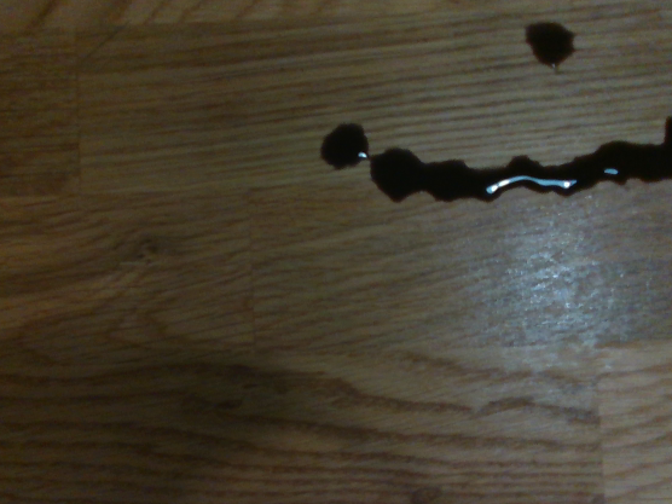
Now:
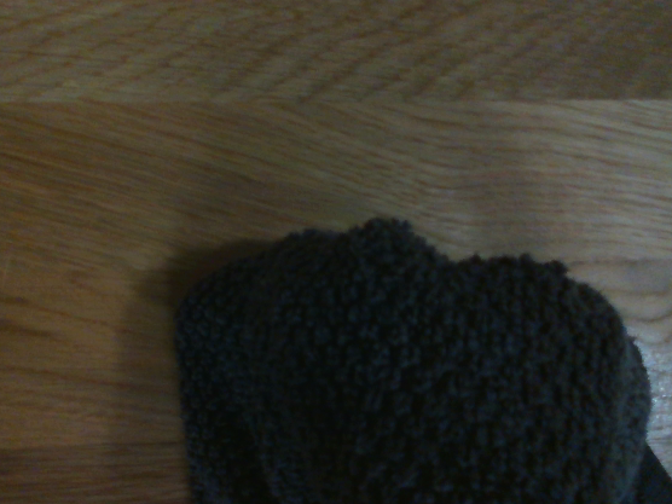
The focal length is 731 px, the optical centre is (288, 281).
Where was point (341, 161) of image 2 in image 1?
out of view
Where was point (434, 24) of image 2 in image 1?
out of view
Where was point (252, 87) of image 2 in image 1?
out of view
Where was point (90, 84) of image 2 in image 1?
out of view
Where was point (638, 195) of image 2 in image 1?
out of view
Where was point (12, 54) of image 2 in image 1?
out of view
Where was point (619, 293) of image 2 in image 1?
out of view
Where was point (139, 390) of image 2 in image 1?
out of view
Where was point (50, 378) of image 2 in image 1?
out of view
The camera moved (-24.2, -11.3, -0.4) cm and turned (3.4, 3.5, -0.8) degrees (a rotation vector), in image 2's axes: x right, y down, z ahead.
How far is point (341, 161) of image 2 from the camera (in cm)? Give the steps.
Same point in image 1: out of view, so can't triangulate
Estimated depth ≈ 22.7 cm
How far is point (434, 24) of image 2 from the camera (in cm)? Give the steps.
Same point in image 1: out of view, so can't triangulate
Estimated depth ≈ 23.4 cm
